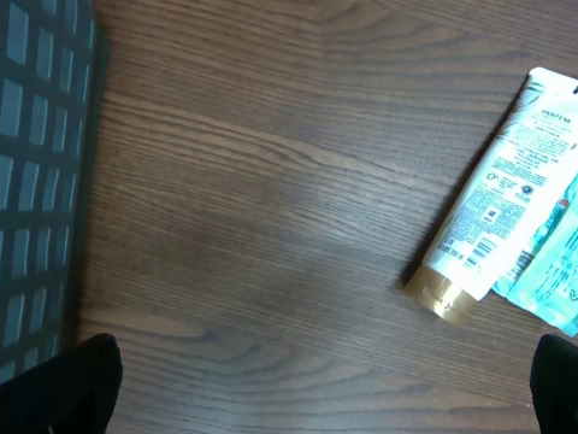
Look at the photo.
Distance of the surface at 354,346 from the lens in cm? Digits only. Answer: 31
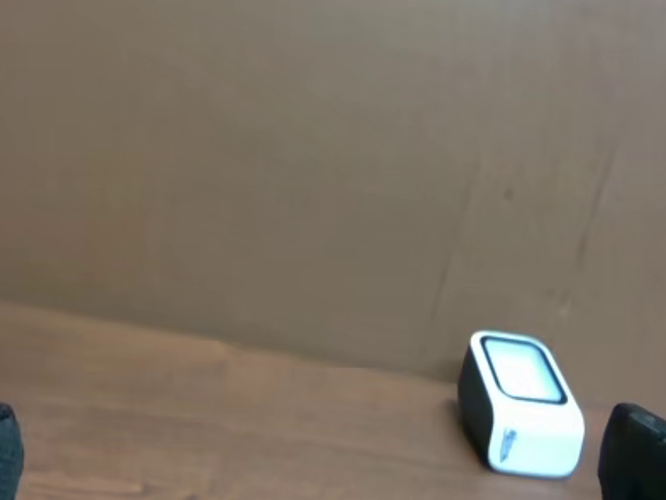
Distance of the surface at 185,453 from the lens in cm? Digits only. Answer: 44
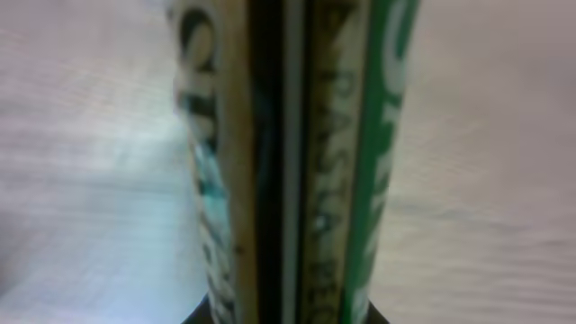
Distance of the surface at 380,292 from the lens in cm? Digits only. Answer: 21
